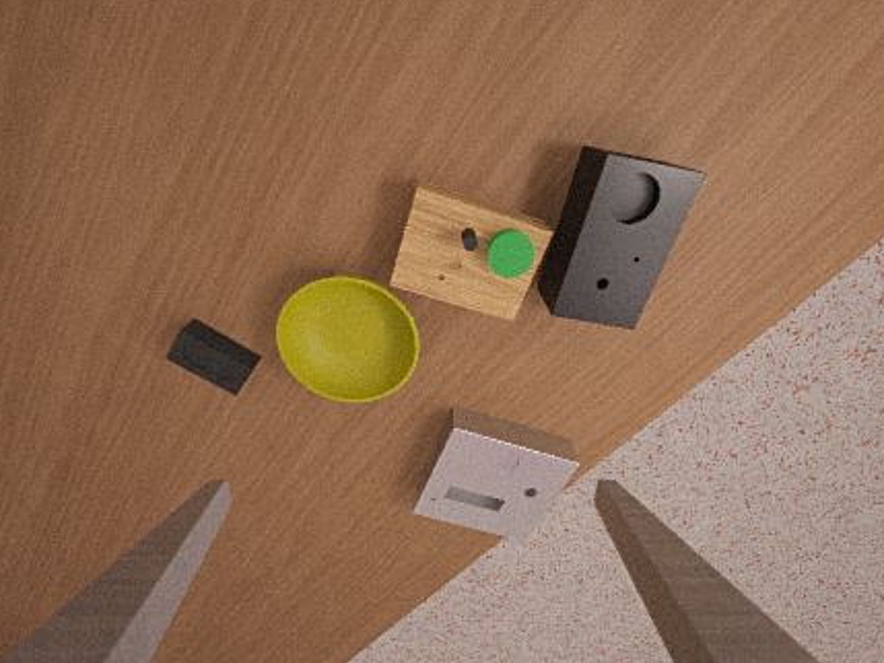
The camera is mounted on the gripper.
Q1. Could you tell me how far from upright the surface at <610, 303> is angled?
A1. ~90°

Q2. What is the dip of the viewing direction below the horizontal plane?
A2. ~63°

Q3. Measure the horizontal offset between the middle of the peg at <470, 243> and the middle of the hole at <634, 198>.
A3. ~11 centimeters

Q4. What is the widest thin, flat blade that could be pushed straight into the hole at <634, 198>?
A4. ~3 centimeters

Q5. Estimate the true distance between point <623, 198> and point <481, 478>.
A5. ~29 centimeters

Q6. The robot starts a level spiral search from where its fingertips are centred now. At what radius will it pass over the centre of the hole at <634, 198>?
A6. ~14 centimeters

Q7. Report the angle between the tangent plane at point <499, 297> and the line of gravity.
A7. ~90°

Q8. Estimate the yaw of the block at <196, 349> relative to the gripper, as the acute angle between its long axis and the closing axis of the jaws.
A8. ~36°

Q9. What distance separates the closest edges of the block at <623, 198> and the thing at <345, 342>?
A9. ~11 centimeters

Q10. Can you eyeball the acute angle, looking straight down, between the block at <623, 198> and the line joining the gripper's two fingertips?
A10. ~81°

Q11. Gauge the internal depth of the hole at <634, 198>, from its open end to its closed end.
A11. ~1 centimeter

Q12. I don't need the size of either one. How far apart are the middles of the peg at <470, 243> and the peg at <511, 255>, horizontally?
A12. ~3 centimeters

